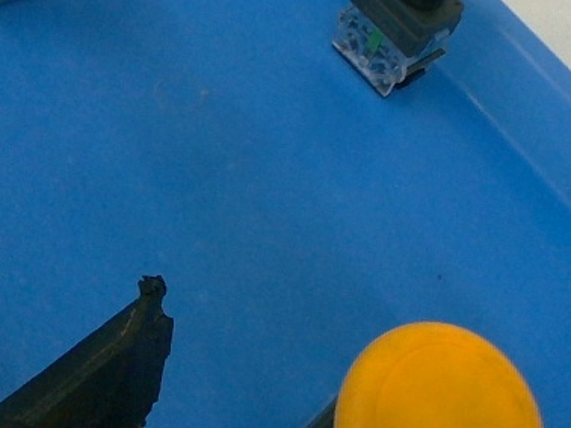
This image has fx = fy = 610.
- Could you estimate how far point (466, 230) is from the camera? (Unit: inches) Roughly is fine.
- roughly 8in
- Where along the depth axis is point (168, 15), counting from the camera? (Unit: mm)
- roughly 229mm
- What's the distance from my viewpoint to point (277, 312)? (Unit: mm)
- roughly 183mm
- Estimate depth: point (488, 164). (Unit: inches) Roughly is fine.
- roughly 9in
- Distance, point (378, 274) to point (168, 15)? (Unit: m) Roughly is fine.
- roughly 0.12m
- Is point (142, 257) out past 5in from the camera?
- yes
